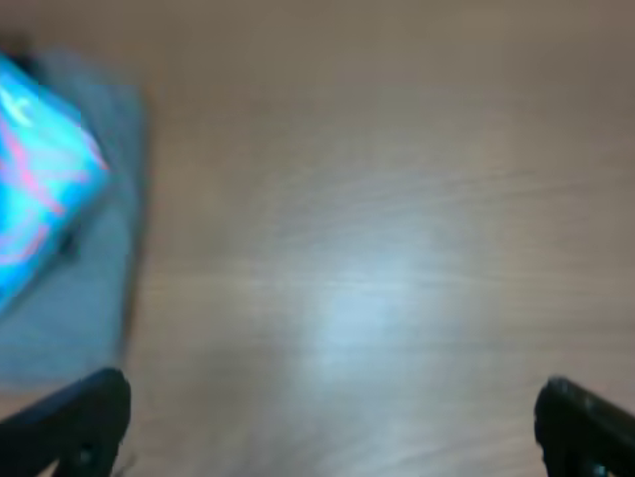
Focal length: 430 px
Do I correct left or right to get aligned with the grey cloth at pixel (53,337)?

left

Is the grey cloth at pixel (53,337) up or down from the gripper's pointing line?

down

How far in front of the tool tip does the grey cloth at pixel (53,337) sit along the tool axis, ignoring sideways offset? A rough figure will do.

18 centimetres

